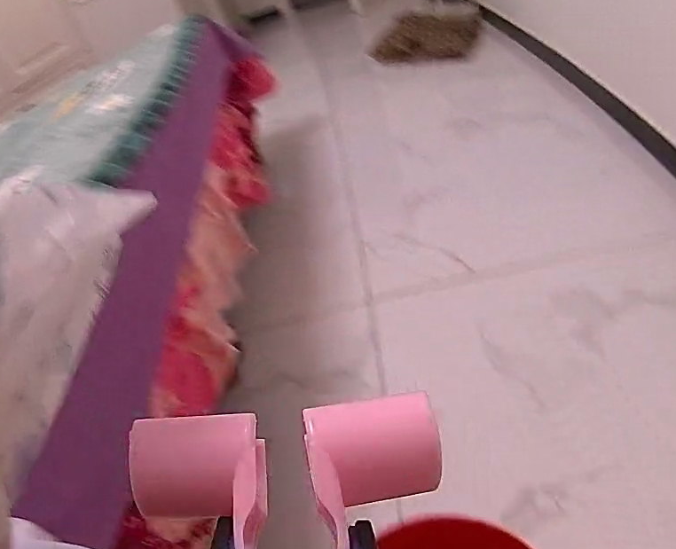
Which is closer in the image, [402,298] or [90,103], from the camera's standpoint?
[90,103]

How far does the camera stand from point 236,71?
1.414 m

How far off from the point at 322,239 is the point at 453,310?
39.6 centimetres

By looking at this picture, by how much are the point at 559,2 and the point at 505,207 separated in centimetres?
81.9

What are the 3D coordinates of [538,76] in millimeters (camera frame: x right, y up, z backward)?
(674, 694, -1688)

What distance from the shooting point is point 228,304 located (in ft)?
2.937

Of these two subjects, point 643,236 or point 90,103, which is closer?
point 90,103

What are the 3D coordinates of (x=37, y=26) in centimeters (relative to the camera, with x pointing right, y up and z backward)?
(-120.1, 113.5, -191.1)

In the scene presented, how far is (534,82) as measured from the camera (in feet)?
5.422

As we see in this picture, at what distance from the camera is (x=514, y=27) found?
1.943 metres

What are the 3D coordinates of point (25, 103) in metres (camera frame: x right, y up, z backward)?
(-1.356, 0.852, -2.112)

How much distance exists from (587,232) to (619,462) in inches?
20.63

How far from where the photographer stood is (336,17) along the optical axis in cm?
305.0

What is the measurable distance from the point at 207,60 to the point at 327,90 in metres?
0.919

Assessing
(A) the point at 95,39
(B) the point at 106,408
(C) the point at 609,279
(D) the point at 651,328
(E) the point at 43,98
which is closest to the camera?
(B) the point at 106,408

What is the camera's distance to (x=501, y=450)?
2.435ft

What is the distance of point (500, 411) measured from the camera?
0.794 metres

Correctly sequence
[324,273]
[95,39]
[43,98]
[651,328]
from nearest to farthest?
[651,328]
[324,273]
[43,98]
[95,39]

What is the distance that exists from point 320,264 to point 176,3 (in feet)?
4.848

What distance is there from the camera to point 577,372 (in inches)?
31.87

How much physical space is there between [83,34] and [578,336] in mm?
2143

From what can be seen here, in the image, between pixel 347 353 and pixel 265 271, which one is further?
pixel 265 271

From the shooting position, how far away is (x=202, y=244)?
0.837 metres
